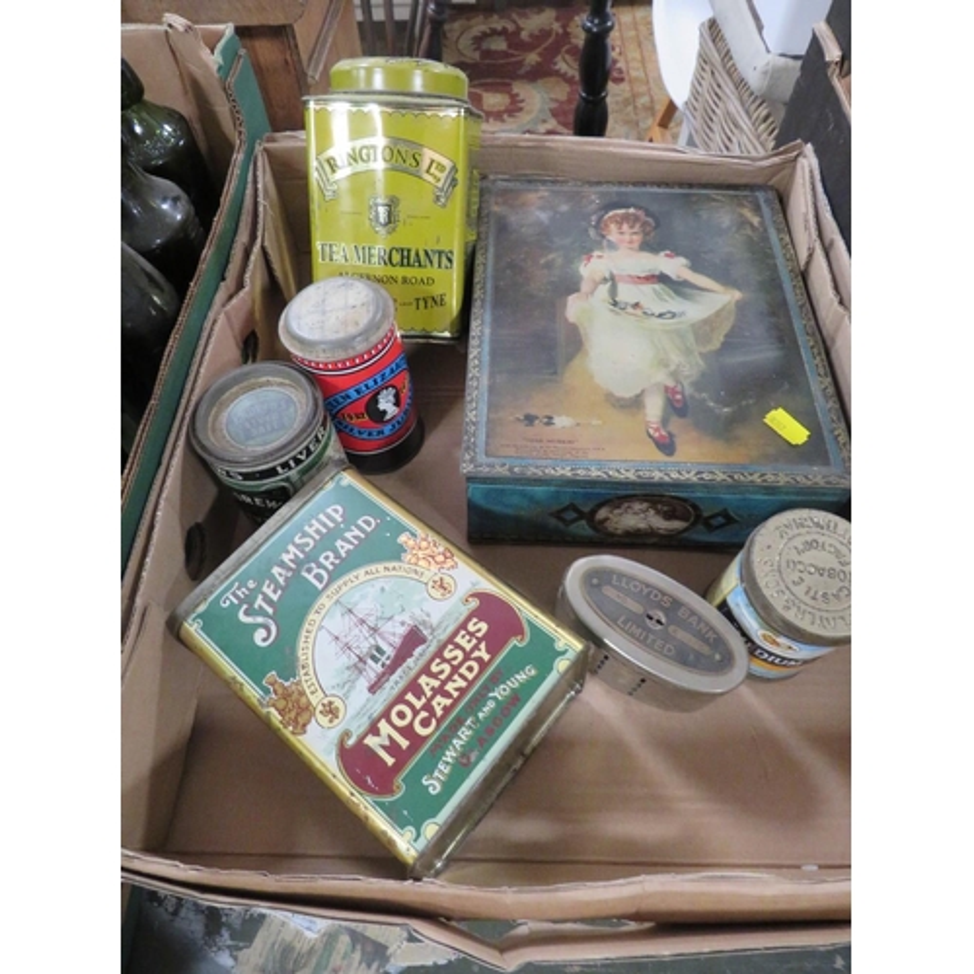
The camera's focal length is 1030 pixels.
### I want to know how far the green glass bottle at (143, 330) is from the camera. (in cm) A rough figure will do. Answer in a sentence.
The green glass bottle at (143, 330) sits 62 cm from the camera.

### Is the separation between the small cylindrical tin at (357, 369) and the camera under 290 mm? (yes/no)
no

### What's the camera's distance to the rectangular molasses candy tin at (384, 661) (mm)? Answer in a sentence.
The distance from the camera to the rectangular molasses candy tin at (384, 661) is 532 mm.

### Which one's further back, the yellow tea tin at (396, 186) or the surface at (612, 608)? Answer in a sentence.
Between the yellow tea tin at (396, 186) and the surface at (612, 608), the greater distance from the camera belongs to the yellow tea tin at (396, 186).

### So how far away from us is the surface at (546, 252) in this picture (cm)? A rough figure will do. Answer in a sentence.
The surface at (546, 252) has a depth from the camera of 70 cm.

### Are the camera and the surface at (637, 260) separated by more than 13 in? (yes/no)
yes

